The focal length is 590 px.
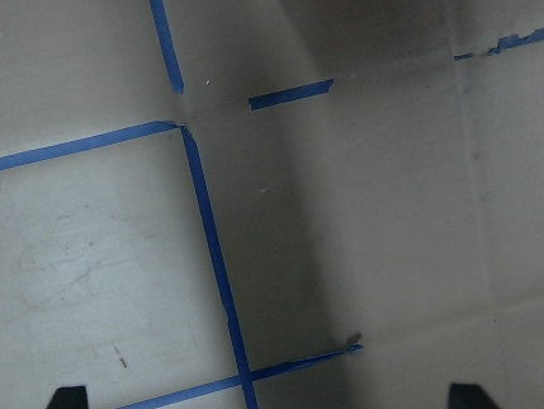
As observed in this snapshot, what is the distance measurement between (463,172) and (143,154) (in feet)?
0.934

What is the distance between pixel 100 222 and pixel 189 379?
0.164 m

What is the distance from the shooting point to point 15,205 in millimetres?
473

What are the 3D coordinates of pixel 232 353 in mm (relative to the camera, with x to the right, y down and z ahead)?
(-36, 135, 537)

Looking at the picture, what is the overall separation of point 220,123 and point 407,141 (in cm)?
16.7

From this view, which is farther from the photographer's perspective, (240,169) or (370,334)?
(370,334)

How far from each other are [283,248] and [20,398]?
26.6cm

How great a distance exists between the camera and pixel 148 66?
1.545 ft

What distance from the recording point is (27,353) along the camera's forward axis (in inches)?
19.72

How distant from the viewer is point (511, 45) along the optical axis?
52.6 cm

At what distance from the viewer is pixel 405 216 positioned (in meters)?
0.541

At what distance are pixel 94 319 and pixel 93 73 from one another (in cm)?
21.1

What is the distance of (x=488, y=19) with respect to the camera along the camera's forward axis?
1.699 ft

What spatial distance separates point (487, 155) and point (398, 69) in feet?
0.379

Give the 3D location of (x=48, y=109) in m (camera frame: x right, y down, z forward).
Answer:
(-0.181, -0.077, 0.463)

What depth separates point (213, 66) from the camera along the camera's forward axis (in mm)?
481

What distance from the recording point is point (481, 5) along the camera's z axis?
514 millimetres

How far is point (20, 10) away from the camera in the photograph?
44.3cm

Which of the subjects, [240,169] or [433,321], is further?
[433,321]

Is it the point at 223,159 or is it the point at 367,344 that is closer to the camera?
the point at 223,159

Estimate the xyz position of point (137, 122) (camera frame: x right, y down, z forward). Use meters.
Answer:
(-0.111, -0.068, 0.479)
